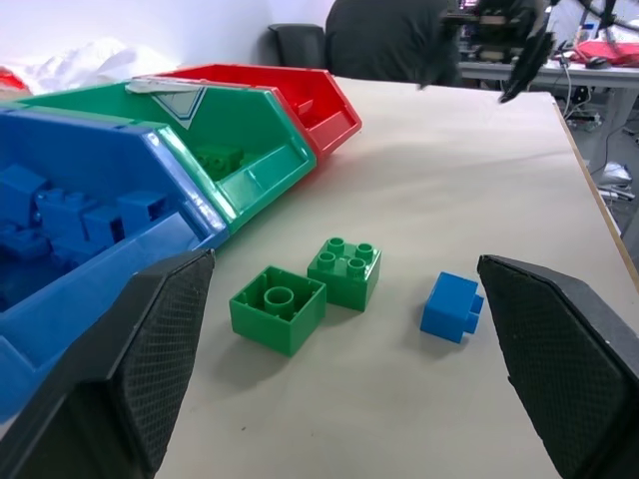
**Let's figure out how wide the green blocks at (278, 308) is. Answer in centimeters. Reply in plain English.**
That'd be about 3.8 cm.

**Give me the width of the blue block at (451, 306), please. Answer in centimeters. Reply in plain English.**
Approximately 2.4 cm.

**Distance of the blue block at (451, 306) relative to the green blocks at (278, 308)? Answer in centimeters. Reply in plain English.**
Estimated: 7.9 cm.

